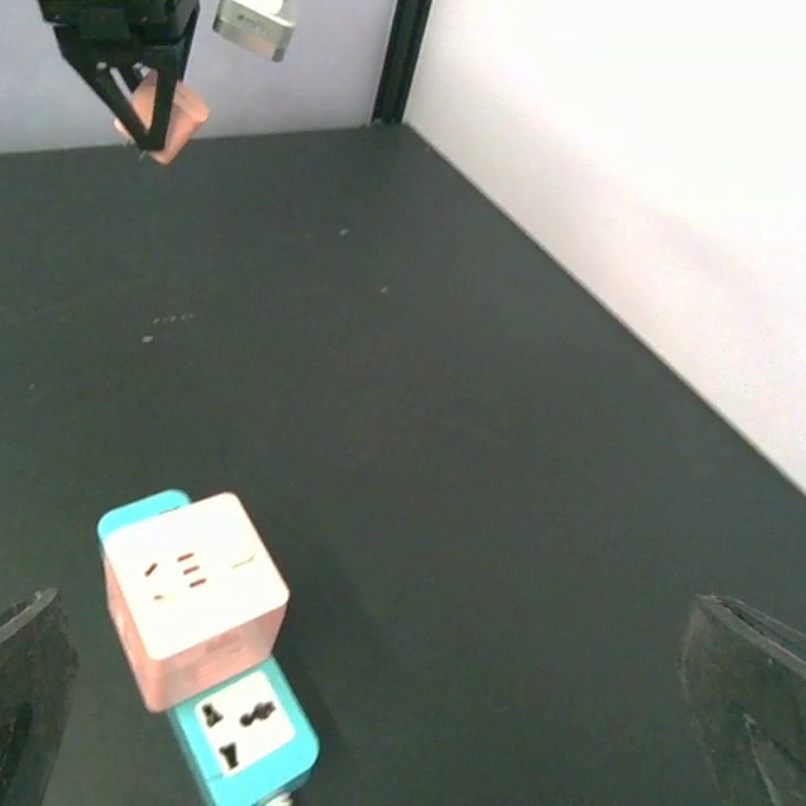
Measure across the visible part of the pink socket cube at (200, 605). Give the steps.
Physical span ≈ 7.7 cm
Edge pixels: (166, 514), (228, 678)
Apparent span = √((228 - 166)² + (678 - 514)²) = 175 px
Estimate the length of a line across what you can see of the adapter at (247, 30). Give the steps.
Physical span ≈ 4.4 cm
Edge pixels: (214, 30), (293, 30)
Apparent span = 293 - 214 = 79 px
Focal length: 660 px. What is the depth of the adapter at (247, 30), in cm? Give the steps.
Distance from the camera = focal length · physical span / apparent span = 660 · 4.4 / 79 = 36.8 cm
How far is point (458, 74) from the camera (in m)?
0.72
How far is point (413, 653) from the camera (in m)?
0.35
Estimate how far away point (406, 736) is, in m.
0.32
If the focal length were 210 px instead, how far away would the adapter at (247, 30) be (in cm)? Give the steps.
Distance from the camera = focal length · physical span / apparent span = 210 · 4.4 / 79 = 11.7 cm
